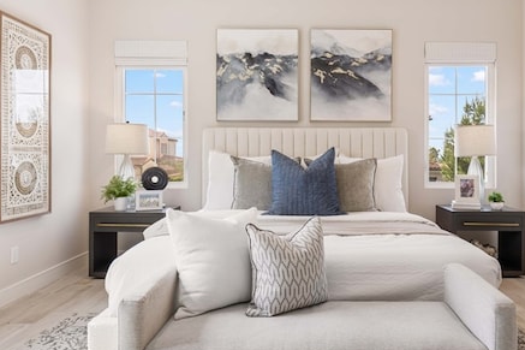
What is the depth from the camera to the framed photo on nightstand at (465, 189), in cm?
411.7
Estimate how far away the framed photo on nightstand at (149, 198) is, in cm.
398.2
